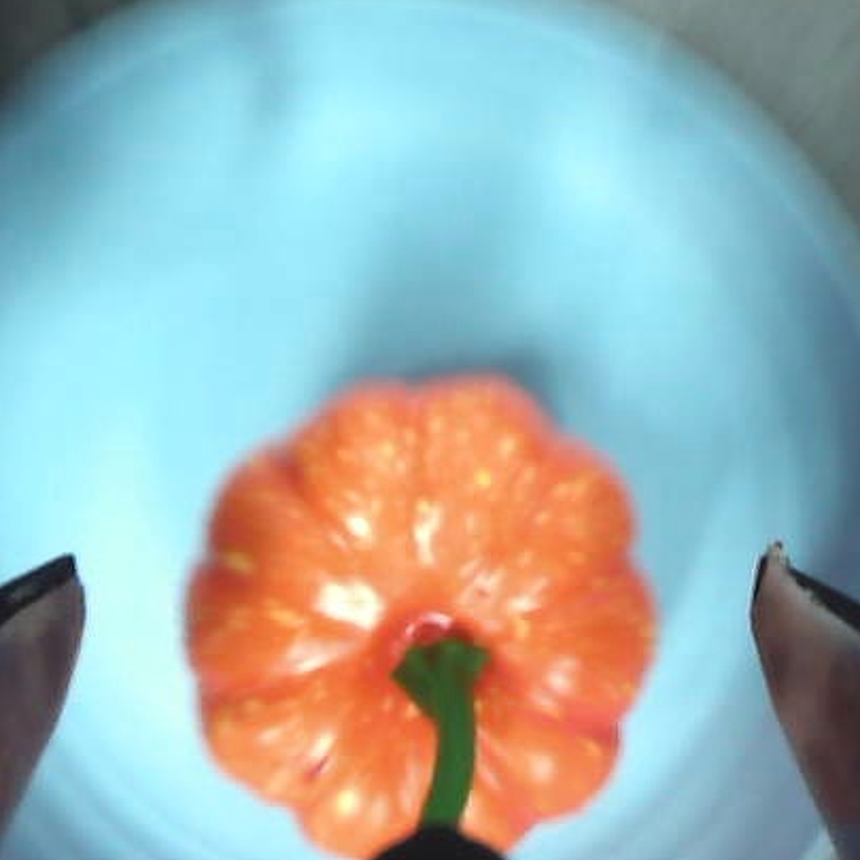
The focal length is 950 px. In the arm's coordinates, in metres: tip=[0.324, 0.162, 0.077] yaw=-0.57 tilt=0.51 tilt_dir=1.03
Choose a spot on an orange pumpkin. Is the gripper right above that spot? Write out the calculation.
Orange pumpkin: at (425, 614)
Going straight down, the gripper lands at: (422, 578)
Offset right in the picture ≈ 0.001 m
Offset up in the picture ≈ -0.005 m
Picture right, in the arm's axes = (cos(yaw), sin(yaw)) = (cos(-0.57), sin(-0.57)) = (0.842, -0.540)
Picture up, in the arm's axes = (-sin(yaw), cos(yaw)) = (0.540, 0.842)
Move = offset right × picture right + offset up × picture up = 0.001 × (0.842, -0.540) + (-0.005) × (0.540, 0.842) = (-0.002, -0.005) m
New position = tip + move = (0.324, 0.162) + (-0.002, -0.005) = (0.322, 0.157) m
Distance to move = √((-0.002)² + (-0.005)²) = 0.005 m
Lined up (within 0.02 m)? 0.005 < 0.02, so yes
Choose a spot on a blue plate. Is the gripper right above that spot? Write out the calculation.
Blue plate: at (364, 166)
Going straight down, the gripper lands at: (422, 578)
Offset right in the picture ≈ -0.013 m
Offset up in the picture ≈ 0.083 m
Picture right, in the arm's axes = (cos(yaw), sin(yaw)) = (cos(-0.57), sin(-0.57)) = (0.842, -0.540)
Picture up, in the arm's axes = (-sin(yaw), cos(yaw)) = (0.540, 0.842)
Move = offset right × picture right + offset up × picture up = -0.013 × (0.842, -0.540) + 0.083 × (0.540, 0.842) = (0.034, 0.077) m
New position = tip + move = (0.324, 0.162) + (0.034, 0.077) = (0.358, 0.239) m
Distance to move = √(0.034² + 0.077²) = 0.084 m
Lined up (within 0.02 m)? 0.084 ≥ 0.02, so no
